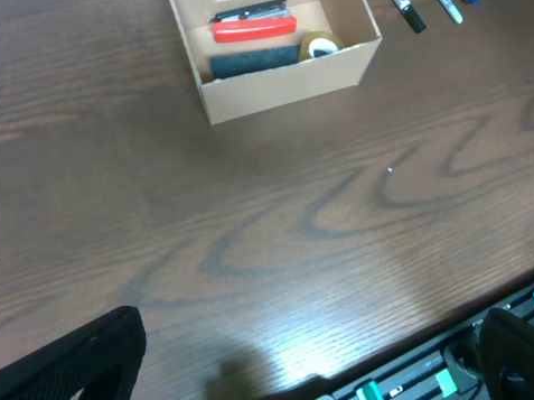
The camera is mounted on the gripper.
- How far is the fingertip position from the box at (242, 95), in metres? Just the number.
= 0.326
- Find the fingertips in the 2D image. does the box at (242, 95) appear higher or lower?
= higher
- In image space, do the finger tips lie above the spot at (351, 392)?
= yes
